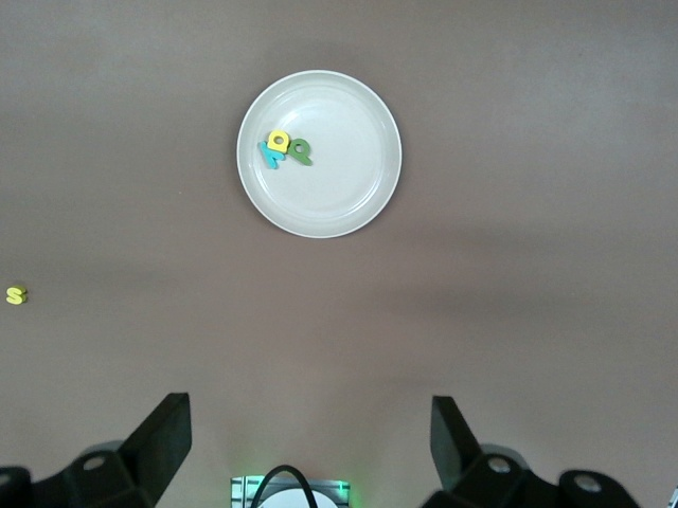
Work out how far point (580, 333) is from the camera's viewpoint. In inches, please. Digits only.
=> 23.9
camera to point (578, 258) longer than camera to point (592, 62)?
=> yes
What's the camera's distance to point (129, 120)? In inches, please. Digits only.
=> 19.5
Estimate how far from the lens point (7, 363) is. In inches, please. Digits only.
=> 23.2
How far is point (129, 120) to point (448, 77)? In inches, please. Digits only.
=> 15.4
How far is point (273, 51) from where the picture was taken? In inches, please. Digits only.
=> 18.8
